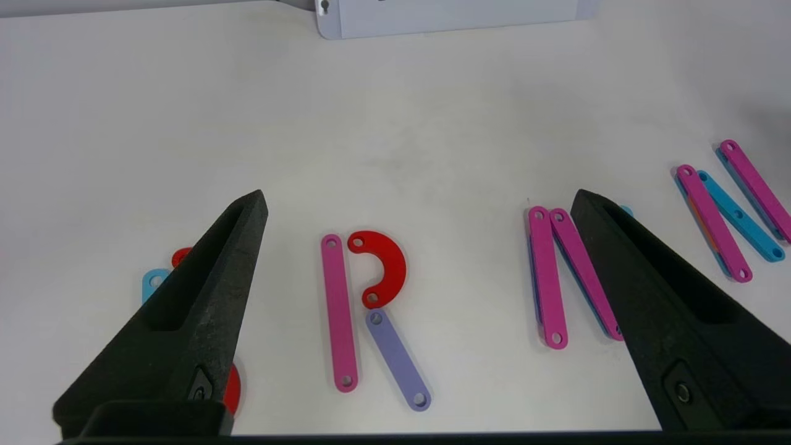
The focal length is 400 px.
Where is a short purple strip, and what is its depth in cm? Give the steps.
Location: (397, 359)
Opposite edges: (370, 310), (425, 410)
Apparent size = √((425 - 370)² + (410 - 310)²) = 114 px
Real size ≈ 8.8 cm
Distance = focal length · real size / apparent size = 400 · 8.8 / 114 = 30.9 cm
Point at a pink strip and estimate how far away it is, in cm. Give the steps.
Location: (339, 312)
Opposite edges: (331, 233), (347, 393)
Apparent size = √((347 - 331)² + (393 - 233)²) = 161 px
Real size ≈ 13.0 cm
Distance = focal length · real size / apparent size = 400 · 13.0 / 161 = 32.3 cm
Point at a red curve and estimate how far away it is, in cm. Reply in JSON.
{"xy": [397, 267], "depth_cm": 34.6}
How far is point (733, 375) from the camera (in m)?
0.07
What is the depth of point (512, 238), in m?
0.38
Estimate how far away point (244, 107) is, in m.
0.40
